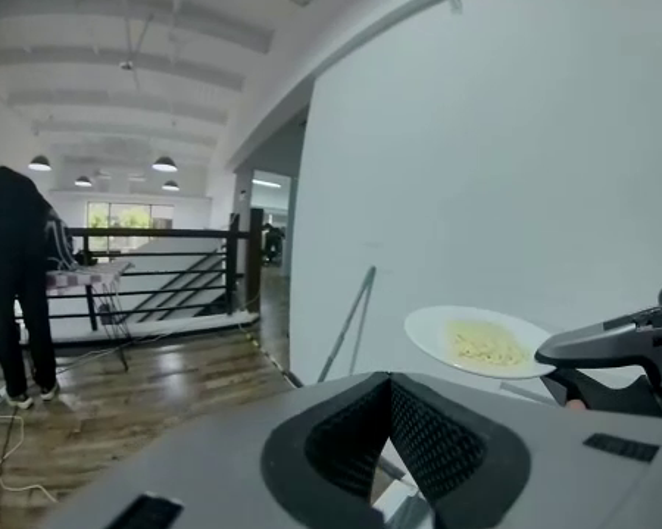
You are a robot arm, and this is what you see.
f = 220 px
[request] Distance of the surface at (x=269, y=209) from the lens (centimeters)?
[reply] 447.4 centimeters.
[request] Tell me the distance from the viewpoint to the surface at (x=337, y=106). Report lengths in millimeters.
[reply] 1083 millimeters.
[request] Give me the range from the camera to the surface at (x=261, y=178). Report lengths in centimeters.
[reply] 425.2 centimeters.
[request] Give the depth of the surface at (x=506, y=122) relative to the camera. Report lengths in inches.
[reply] 16.5 inches.
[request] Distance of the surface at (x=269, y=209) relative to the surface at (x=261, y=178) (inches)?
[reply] 24.6 inches.
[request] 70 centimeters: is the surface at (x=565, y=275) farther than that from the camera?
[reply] No.
